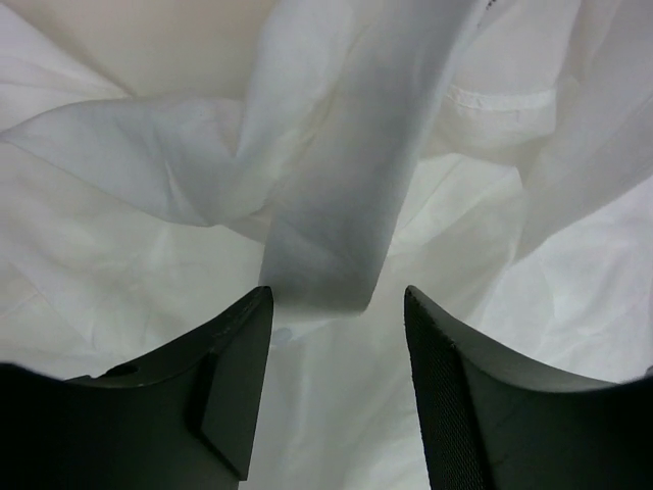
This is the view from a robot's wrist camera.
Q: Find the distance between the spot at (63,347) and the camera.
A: About 19.7 centimetres.
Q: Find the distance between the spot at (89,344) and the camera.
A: About 20.1 centimetres.
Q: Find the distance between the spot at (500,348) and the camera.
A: About 9.0 centimetres.
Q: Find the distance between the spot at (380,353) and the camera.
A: About 25.0 centimetres.
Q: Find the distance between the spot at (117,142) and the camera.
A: About 19.8 centimetres.
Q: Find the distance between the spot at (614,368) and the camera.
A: About 27.5 centimetres.
